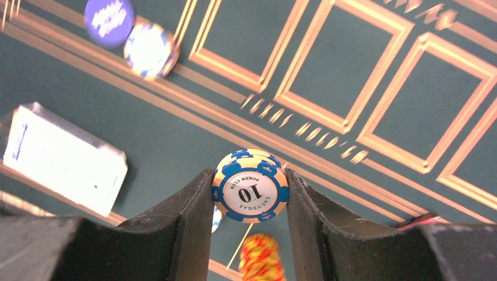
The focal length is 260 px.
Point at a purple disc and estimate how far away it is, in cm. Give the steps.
Location: (109, 14)
Edges: (85, 24), (133, 24)
Size in pixels = 133 − 85 = 48 px
Actual size ≈ 4.8 cm
Distance from the camera = focal length × actual size ÷ size in pixels = 260 × 4.8 ÷ 48 = 26.0 cm
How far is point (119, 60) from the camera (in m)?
0.251
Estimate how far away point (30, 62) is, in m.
0.260
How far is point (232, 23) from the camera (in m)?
0.233
